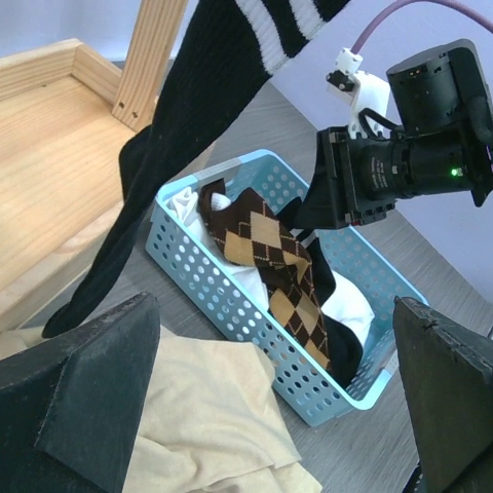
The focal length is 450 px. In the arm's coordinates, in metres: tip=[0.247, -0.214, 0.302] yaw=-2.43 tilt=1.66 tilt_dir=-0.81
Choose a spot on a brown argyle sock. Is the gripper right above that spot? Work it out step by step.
Brown argyle sock: pixel (251, 235)
Going straight down, the gripper lands: below the image
Offset right in the image ≈ 0.067 m
Offset up in the image ≈ 0.269 m
Image right, in the arm's axes = (cos(yaw), sin(yaw)) = (cos(-2.43), sin(-2.43)) = (-0.757, -0.653)
Image up, in the arm's axes = (-sin(yaw), cos(yaw)) = (0.653, -0.757)
Move = offset right × image right + offset up × image up = 0.067 × (-0.757, -0.653) + 0.269 × (0.653, -0.757) = (0.125, -0.247) m
Goal = tip + move = (0.247, -0.214) + (0.125, -0.247) = (0.372, -0.461) m
Length of the move = √(0.125² + (-0.247)²) = 0.277 m
Lined up (within 0.02 m)? 0.277 ≥ 0.02, so no
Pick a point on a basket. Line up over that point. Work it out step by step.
Basket: pixel (305, 384)
Going straight down, the gripper lands: below the image
Offset right in the image ≈ 0.144 m
Offset up in the image ≈ 0.121 m
Image right, in the arm's axes = (cos(yaw), sin(yaw)) = (cos(-2.43), sin(-2.43)) = (-0.757, -0.653)
Image up, in the arm's axes = (-sin(yaw), cos(yaw)) = (0.653, -0.757)
Move = offset right × image right + offset up × image up = 0.144 × (-0.757, -0.653) + 0.121 × (0.653, -0.757) = (-0.030, -0.186) m
Goal = tip + move = (0.247, -0.214) + (-0.030, -0.186) = (0.217, -0.400) m
Length of the move = √((-0.030)² + (-0.186)²) = 0.188 m
Lined up before moving (within 0.02 m)? 0.188 ≥ 0.02, so no
